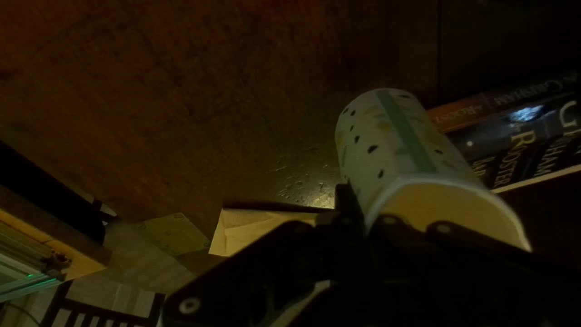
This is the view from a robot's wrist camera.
From where the camera stands, is the spot at (209, 153) or the spot at (457, 37) closer? Answer: spot at (457, 37)
Which one is less deep in the scene, the spot at (246, 158) or the spot at (206, 39)? Answer: spot at (206, 39)
which is deeper the spot at (245, 171) or the spot at (539, 231) Answer: spot at (539, 231)
Depth of the spot at (363, 140) from the viewer in mm? A rough figure will do. Number only. Answer: 169
